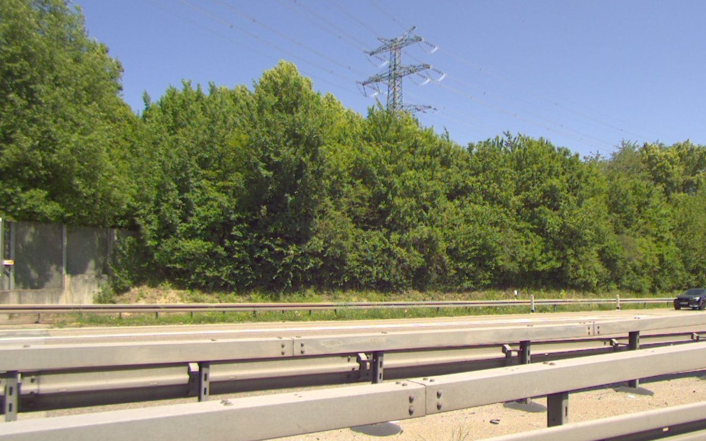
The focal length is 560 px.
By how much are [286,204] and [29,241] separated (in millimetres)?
11230

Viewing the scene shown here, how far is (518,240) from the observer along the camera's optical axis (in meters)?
40.5

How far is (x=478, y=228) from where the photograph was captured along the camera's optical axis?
1399 inches

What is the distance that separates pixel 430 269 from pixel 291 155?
490 inches

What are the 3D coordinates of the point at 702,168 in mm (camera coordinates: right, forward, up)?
(43235, 67941, 6119)

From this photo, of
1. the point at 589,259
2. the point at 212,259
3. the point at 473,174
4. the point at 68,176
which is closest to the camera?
the point at 68,176

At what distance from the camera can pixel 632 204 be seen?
53542mm

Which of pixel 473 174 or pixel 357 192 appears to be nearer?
pixel 357 192

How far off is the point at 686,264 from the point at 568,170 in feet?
77.8

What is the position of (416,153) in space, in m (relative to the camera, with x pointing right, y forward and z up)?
(4.11, 35.89, 4.06)

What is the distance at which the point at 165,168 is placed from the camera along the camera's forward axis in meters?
26.5

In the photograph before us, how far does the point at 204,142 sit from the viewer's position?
96.3 feet

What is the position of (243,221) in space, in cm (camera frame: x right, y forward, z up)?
(-524, 2694, -10)

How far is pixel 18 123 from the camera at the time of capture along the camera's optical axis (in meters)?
22.0

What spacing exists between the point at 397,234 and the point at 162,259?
1320 centimetres

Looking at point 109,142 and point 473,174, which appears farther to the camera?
point 473,174

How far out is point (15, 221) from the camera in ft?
72.7

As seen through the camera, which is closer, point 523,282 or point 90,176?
point 90,176

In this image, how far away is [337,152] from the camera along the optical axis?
3249 centimetres

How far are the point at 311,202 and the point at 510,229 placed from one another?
16.0m

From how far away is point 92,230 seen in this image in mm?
25020

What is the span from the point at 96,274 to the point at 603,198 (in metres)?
47.6

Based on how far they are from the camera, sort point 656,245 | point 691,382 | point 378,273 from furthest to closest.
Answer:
point 656,245
point 378,273
point 691,382
